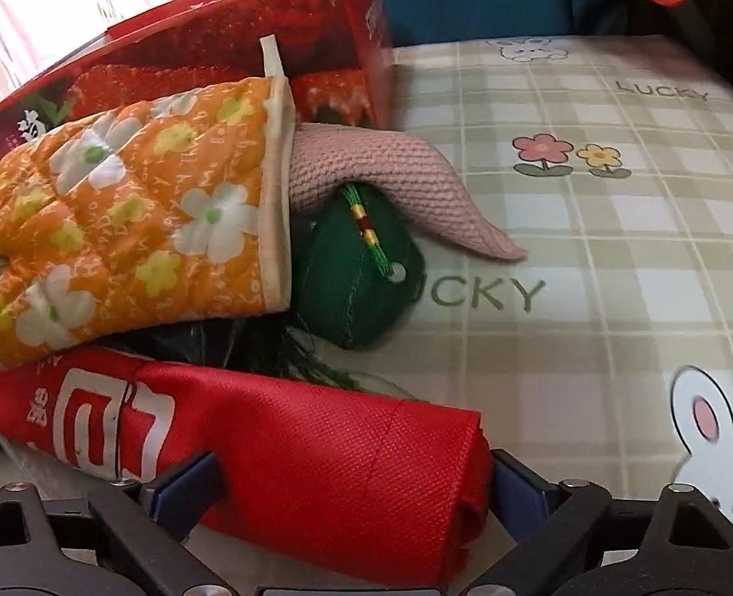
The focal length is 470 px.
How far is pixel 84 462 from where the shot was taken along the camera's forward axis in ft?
0.550

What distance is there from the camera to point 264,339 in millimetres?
219

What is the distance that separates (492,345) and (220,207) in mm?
130

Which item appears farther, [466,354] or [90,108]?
[90,108]

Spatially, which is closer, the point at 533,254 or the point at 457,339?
the point at 457,339

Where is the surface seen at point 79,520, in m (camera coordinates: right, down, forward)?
(-0.056, 0.042, 0.074)

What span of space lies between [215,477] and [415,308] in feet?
0.430

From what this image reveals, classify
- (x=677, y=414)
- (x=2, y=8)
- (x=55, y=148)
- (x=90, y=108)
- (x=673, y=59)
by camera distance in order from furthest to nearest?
(x=2, y=8), (x=673, y=59), (x=90, y=108), (x=55, y=148), (x=677, y=414)

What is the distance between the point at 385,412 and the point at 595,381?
0.108 metres

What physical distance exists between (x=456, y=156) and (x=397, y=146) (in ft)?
0.404

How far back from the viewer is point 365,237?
0.647 feet

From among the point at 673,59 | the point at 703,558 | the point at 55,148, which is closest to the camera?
the point at 703,558

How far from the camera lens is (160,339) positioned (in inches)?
7.92

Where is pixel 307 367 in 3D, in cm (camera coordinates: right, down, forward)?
(-2.6, 3.1, 21.4)

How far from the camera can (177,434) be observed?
0.503 feet

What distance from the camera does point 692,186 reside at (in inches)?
9.98

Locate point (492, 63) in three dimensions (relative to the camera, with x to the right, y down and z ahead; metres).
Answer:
(0.123, -0.230, 0.422)

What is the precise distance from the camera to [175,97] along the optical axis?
0.224m

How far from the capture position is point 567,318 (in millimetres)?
208

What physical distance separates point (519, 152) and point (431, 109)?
97mm

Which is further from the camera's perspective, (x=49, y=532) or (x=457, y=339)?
(x=457, y=339)

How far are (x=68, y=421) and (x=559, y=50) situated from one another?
0.521 m

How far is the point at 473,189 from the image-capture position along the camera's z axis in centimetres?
28.7
